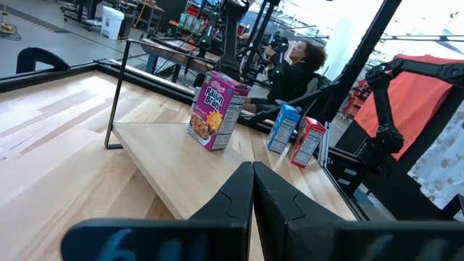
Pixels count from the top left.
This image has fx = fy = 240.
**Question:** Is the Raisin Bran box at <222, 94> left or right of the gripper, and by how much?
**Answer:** left: 2.9 centimetres

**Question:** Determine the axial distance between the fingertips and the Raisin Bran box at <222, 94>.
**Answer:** approximately 30.3 centimetres

